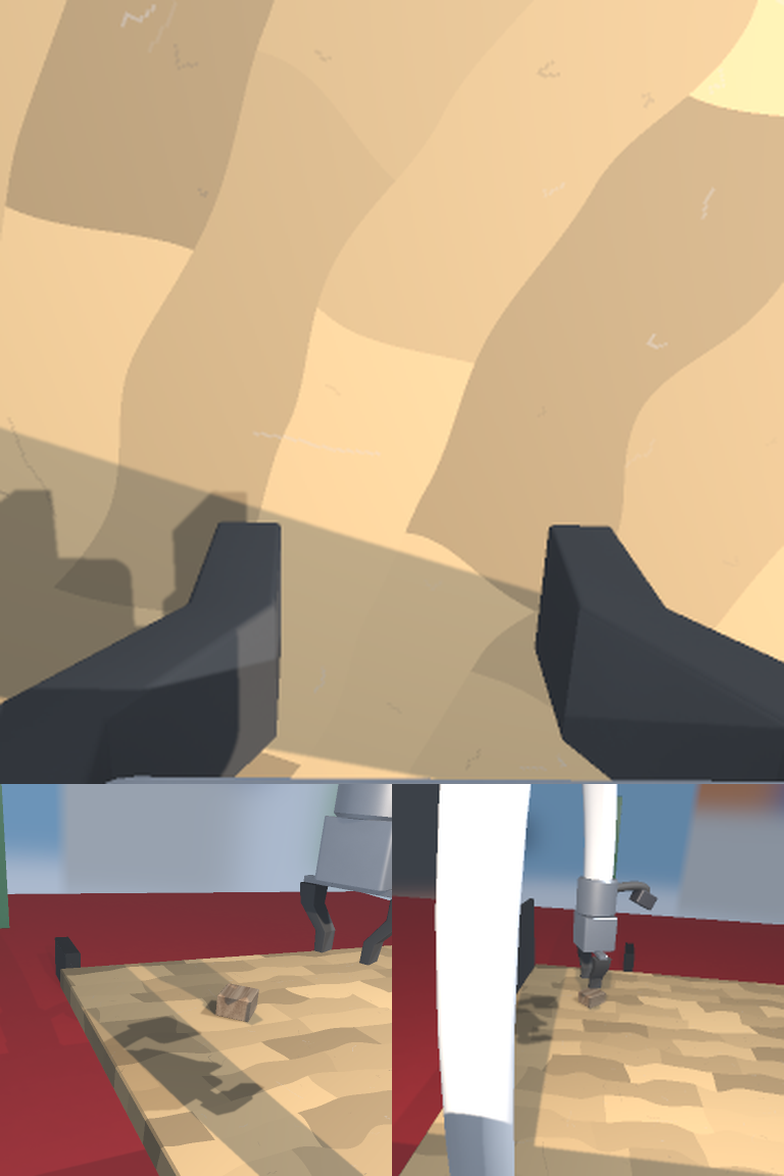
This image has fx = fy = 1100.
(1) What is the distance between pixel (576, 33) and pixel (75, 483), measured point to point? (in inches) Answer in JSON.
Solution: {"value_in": 6.3}
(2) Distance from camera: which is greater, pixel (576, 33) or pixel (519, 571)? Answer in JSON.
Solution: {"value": "pixel (519, 571)"}
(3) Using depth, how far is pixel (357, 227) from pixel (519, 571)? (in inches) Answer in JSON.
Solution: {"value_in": 4.2}
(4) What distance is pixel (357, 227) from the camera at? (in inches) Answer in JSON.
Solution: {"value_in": 10.1}
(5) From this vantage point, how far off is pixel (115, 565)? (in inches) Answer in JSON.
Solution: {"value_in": 11.4}
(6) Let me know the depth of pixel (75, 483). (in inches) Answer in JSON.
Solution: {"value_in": 10.9}
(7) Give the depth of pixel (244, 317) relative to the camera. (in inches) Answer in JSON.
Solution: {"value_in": 10.4}
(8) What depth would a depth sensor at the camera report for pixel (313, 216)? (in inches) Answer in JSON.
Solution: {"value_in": 10.0}
